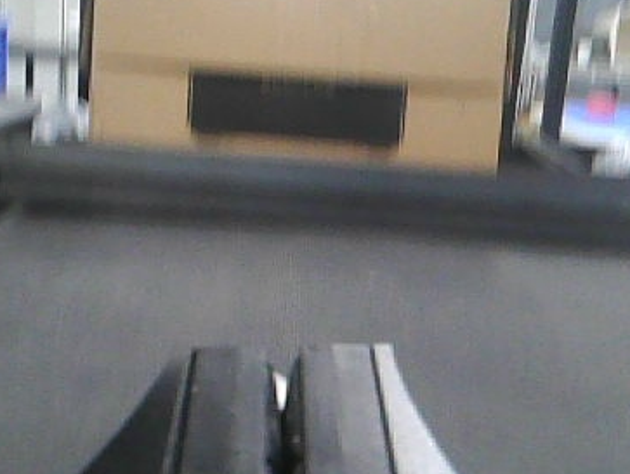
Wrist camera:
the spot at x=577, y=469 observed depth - 0.48 metres
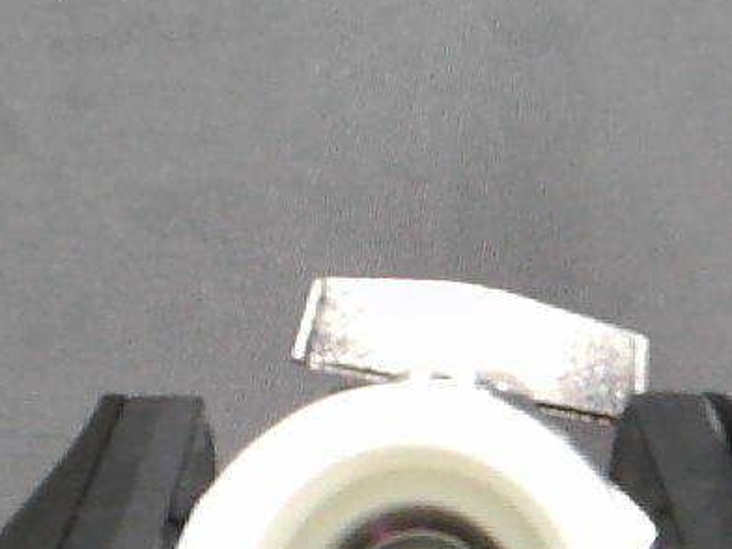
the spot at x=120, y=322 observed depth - 0.50 metres
